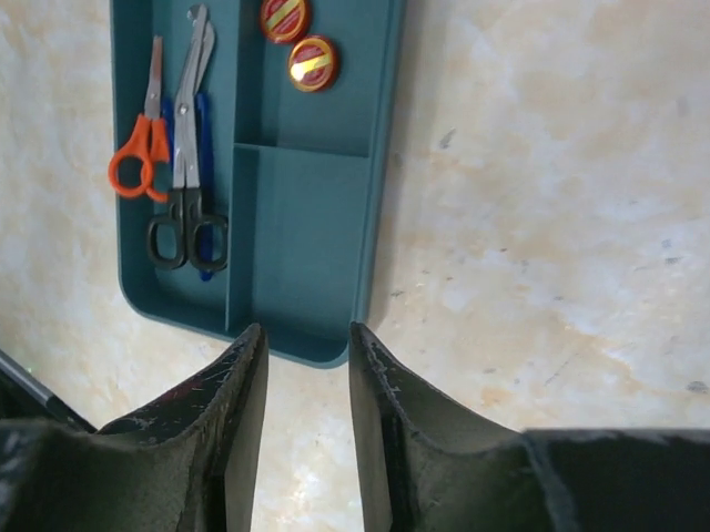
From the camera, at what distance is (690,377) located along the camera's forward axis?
0.710 ft

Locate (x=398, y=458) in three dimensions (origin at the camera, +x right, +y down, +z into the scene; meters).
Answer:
(0.006, 0.026, 0.064)

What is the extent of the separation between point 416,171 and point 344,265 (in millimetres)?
62

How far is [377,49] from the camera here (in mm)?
227

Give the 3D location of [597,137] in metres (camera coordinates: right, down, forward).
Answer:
(0.101, -0.054, 0.208)

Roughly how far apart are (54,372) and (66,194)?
150mm

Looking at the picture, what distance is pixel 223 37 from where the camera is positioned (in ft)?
0.829

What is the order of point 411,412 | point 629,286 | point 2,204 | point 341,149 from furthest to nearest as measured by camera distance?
point 2,204
point 341,149
point 629,286
point 411,412

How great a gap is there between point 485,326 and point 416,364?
0.139 feet

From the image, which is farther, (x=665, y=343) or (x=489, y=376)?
(x=489, y=376)

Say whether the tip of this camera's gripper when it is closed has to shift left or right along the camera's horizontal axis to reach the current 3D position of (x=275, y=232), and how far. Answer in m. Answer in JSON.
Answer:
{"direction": "left", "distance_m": 0.030}

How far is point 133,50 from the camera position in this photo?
0.254 m

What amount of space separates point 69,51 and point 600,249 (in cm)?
32.5

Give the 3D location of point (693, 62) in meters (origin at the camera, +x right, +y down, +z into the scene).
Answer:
(0.129, -0.078, 0.191)

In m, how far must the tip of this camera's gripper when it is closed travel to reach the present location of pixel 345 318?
0.117

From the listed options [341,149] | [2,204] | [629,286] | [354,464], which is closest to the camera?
[629,286]

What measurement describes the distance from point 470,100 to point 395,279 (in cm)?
9.3

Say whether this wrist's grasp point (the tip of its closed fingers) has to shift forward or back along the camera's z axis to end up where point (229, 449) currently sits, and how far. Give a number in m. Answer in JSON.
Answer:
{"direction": "back", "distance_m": 0.072}

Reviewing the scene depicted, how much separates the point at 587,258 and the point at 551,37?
96 millimetres

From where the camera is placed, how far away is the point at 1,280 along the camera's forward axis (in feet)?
1.195

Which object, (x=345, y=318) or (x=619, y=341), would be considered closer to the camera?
(x=619, y=341)

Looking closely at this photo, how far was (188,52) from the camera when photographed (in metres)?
0.260

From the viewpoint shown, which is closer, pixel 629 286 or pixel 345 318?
pixel 629 286

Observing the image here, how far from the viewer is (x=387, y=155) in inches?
9.37

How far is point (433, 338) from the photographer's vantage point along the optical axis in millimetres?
252

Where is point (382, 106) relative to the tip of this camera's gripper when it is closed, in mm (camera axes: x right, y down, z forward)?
(26, -91, 63)

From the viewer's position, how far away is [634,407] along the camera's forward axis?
227 millimetres
